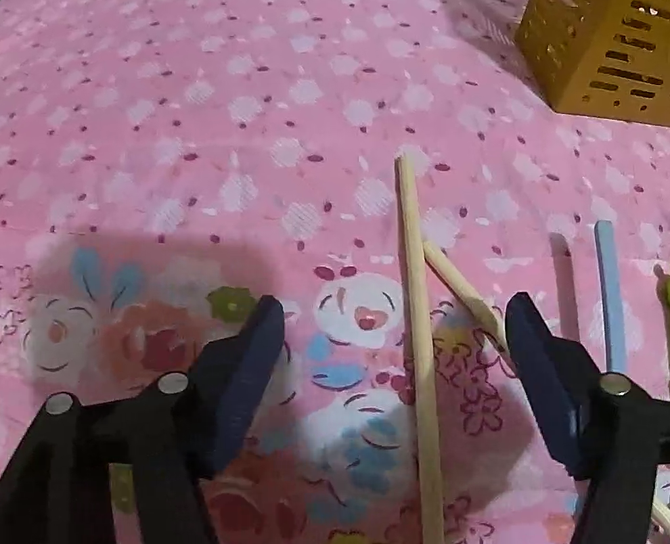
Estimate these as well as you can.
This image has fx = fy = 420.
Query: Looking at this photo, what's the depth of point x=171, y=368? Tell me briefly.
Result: From the lens, point x=171, y=368 is about 12.6 cm away.
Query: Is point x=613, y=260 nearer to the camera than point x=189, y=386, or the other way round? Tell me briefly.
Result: Of point x=189, y=386 and point x=613, y=260, the camera is closer to point x=189, y=386.
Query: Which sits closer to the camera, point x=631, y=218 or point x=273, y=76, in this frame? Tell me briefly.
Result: For point x=631, y=218 versus point x=273, y=76, closer to the camera is point x=631, y=218.
